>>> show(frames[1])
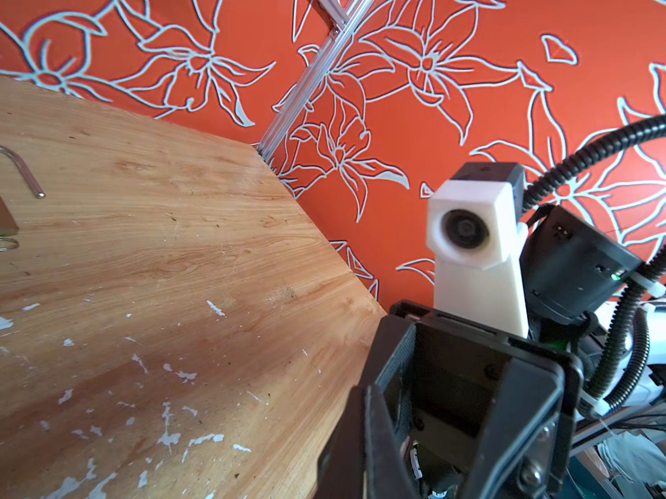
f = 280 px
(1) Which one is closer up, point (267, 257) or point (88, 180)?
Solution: point (88, 180)
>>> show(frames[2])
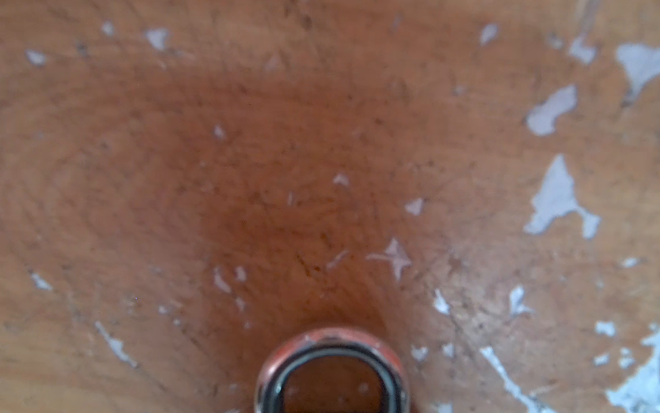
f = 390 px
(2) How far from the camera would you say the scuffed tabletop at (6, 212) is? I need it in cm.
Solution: approx. 7.4 centimetres
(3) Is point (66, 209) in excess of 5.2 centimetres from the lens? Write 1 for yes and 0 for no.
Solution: 1
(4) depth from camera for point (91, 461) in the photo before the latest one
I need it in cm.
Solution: approx. 23.6 centimetres
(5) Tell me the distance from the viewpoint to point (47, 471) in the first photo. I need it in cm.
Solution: approx. 22.1 centimetres
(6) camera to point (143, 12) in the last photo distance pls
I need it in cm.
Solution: approx. 6.5 centimetres
